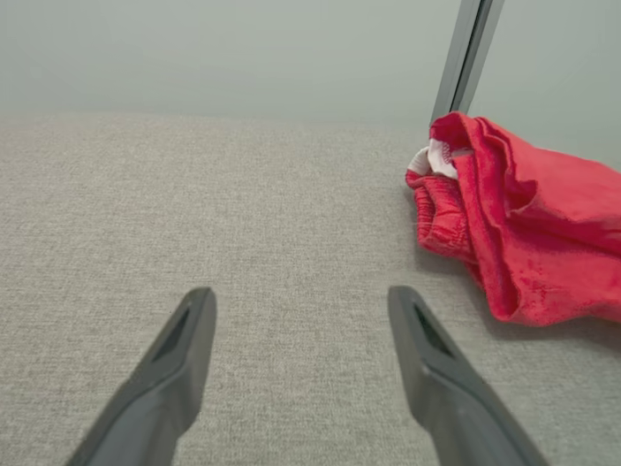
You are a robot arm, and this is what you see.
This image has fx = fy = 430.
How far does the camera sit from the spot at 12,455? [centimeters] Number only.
14.7

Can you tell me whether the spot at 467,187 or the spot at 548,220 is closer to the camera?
spot at 548,220

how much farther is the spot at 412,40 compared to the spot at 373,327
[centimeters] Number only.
47.6

